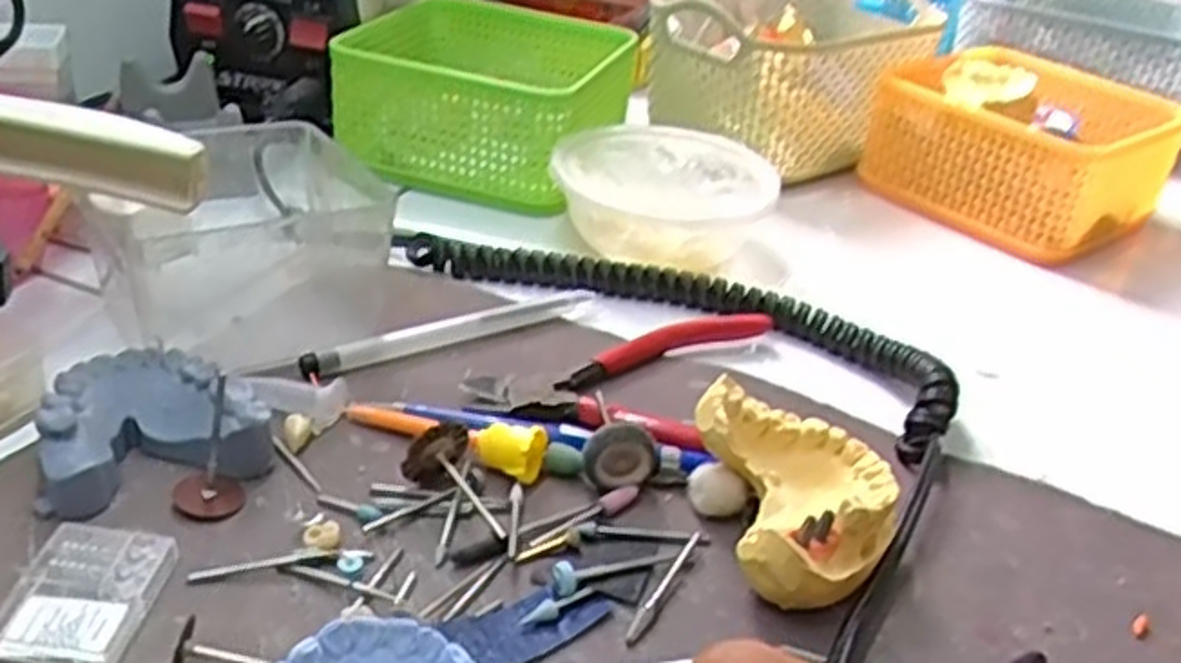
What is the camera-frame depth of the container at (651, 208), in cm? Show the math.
Opposite edges: (548, 162), (779, 198)
True span across the view ≈ 11.1 cm
Apparent span = √((779 − 548)² + (198 − 162)²) = 234 px
Focal length ≈ 1090 px
Depth = focal length × true span ÷ apparent span = 1090 × 11.1 ÷ 234 = 51.7 cm
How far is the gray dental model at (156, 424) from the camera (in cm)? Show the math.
Opposite edges: (37, 463), (268, 408)
True span across the view ≈ 7.5 cm
Apparent span = √((268 − 37)² + (463 − 408)²) = 237 px
Depth = focal length × true span ÷ apparent span = 1090 × 7.5 ÷ 237 = 34.5 cm
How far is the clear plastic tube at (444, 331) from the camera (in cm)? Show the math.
Opposite edges: (298, 370), (591, 297)
True span across the view ≈ 11.9 cm
Apparent span = √((591 − 298)² + (370 − 297)²) = 302 px
Depth = focal length × true span ÷ apparent span = 1090 × 11.9 ÷ 302 = 43.0 cm
